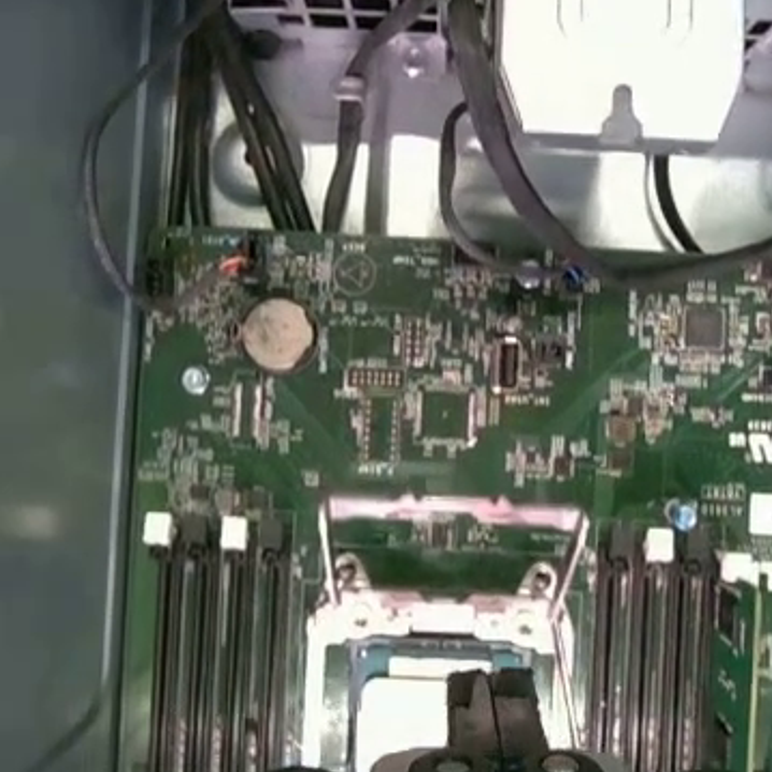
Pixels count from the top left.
Query: Can the hand, opened 2 inches, get around the coin battery at (276, 330)?
Result: yes
Query: How far apart, point to point, are the coin battery at (276, 330) and the cpu at (398, 695)?
Result: 4.2 inches
Query: Depth to the coin battery at (276, 330), please.
Result: 9.5 inches
